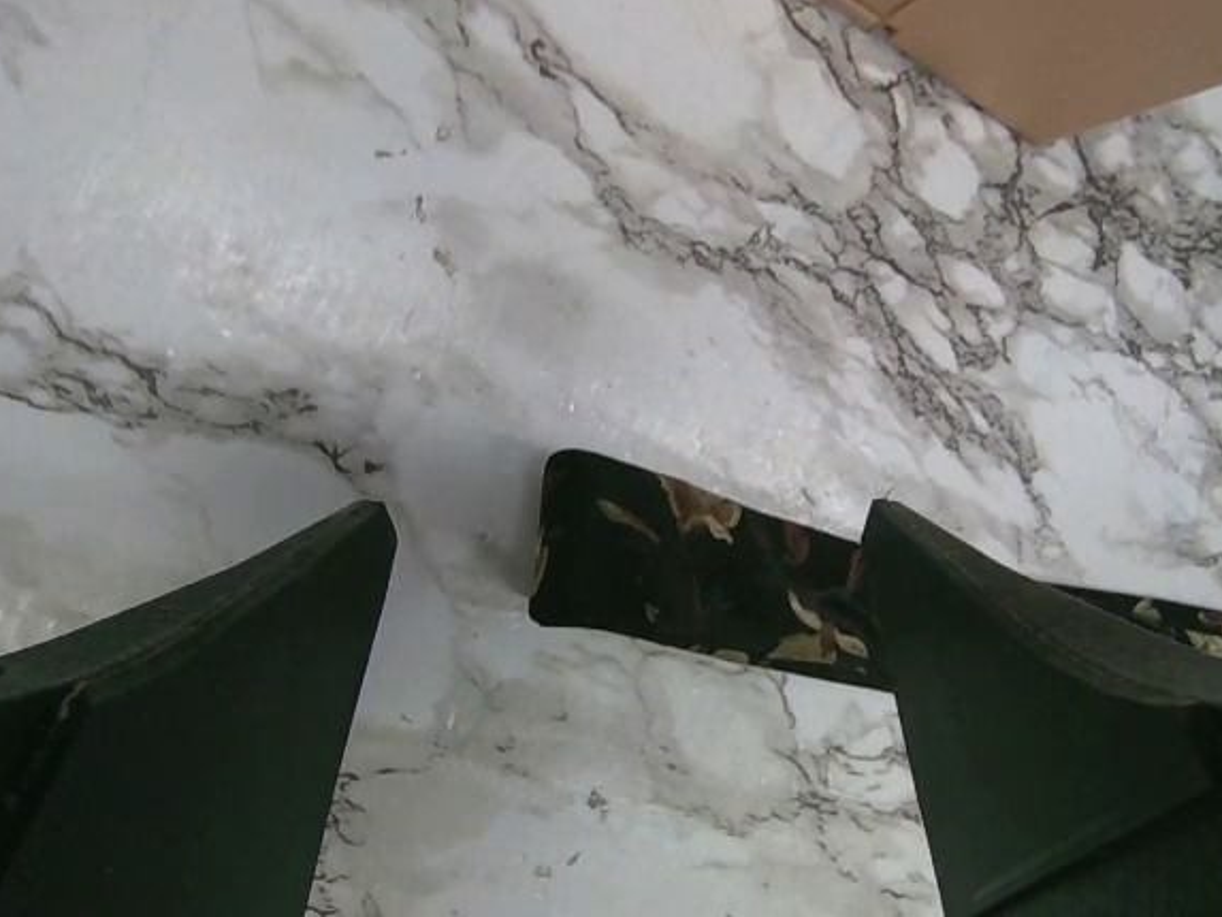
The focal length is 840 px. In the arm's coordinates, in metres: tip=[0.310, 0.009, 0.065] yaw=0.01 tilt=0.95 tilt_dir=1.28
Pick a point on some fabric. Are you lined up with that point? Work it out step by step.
Fabric: at (647, 555)
Where the gripper would land, going straight down: (594, 511)
Error right in the image ≈ 0.012 m
Error up in the image ≈ -0.009 m
Image right, in the arm's axes = (cos(yaw), sin(yaw)) = (cos(0.01), sin(0.01)) = (1.000, 0.010)
Image up, in the arm's axes = (-sin(yaw), cos(yaw)) = (-0.010, 1.000)
Move = error right · image right + error up · image up = 0.012 · (1.000, 0.010) + (-0.009) · (-0.010, 1.000) = (0.012, -0.009) m
Target = tip + move = (0.310, 0.009) + (0.012, -0.009) = (0.322, 0.000) m
Distance to move = √(0.012² + (-0.009)²) = 0.015 m
Lined up (within 0.02 m)? 0.015 < 0.02, so yes
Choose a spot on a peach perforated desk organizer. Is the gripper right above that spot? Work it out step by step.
Peach perforated desk organizer: at (1073, 11)
Where the gripper would land, going straight down: (594, 511)
Error right in the image ≈ 0.111 m
Error up in the image ≈ 0.115 m
Image right, in the arm's axes = (cos(yaw), sin(yaw)) = (cos(0.01), sin(0.01)) = (1.000, 0.010)
Image up, in the arm's axes = (-sin(yaw), cos(yaw)) = (-0.010, 1.000)
Move = error right · image right + error up · image up = 0.111 · (1.000, 0.010) + 0.115 · (-0.010, 1.000) = (0.110, 0.116) m
Target = tip + move = (0.310, 0.009) + (0.110, 0.116) = (0.420, 0.125) m
Distance to move = √(0.110² + 0.116²) = 0.160 m
Lined up (within 0.02 m)? 0.160 ≥ 0.02, so no
